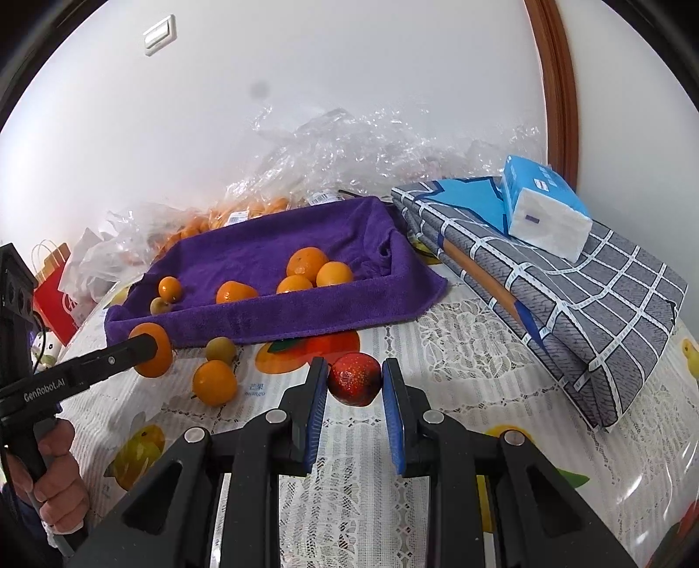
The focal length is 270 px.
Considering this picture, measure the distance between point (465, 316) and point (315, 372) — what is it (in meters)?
0.142

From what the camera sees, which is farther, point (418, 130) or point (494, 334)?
point (418, 130)

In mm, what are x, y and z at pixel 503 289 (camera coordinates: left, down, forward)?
(-110, -6, 177)

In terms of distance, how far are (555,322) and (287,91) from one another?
52.8 centimetres

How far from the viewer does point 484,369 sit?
0.160 meters

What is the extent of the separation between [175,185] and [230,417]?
563 mm

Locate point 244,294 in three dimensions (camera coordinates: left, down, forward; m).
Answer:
(0.094, -0.002, 0.217)

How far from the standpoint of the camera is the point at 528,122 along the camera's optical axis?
378 millimetres

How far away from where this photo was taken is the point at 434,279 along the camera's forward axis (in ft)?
0.766

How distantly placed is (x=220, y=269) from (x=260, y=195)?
0.181m

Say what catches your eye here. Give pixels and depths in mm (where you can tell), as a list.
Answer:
- folded grey checked cloth (568, 284): 173 mm
- red paper bag (55, 289)
- red strawberry-like fruit (355, 379): 108 mm
- tray (306, 310): 201 mm
- tablecloth (459, 350): 176 mm
- longan (221, 350): 187 mm

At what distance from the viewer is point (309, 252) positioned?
0.247m

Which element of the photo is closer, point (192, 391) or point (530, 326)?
point (530, 326)

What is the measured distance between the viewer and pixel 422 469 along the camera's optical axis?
0.204 ft

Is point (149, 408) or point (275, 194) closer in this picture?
point (149, 408)

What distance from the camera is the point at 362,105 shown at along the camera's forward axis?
15.68 inches

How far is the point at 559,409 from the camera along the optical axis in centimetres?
12.1

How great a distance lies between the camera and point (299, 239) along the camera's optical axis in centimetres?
35.0
